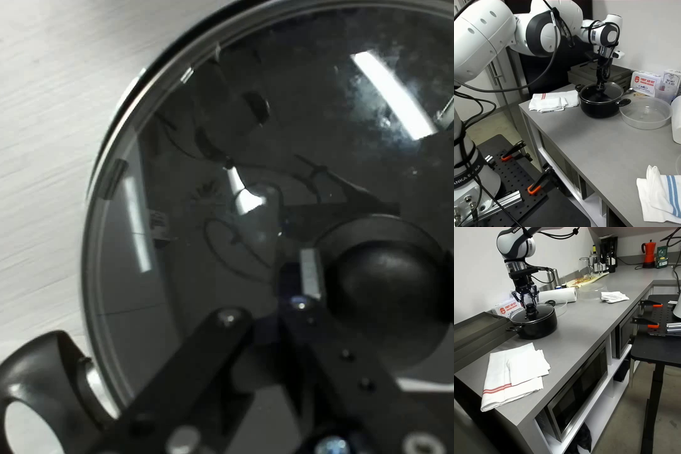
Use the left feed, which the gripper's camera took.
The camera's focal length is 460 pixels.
What distance is the surface at 365,78 from the camera at? No need to be exact.
Answer: 19 cm.
depth of the dark round knob located at 388,283
No need to be exact.
Answer: 15 cm.
Distance of the surface at 263,232 from the lens? No need to be exact.
Answer: 20 cm.
What's the depth of the surface at 346,25 in this frame? No need to be exact.
Answer: 19 cm.
Taking depth into account, what's the distance between the surface at 51,394 and the dark round knob located at 388,283? No need to be exact.
Answer: 17 cm.
Camera distance of the surface at 51,394? No need to be exact.
Answer: 23 cm.
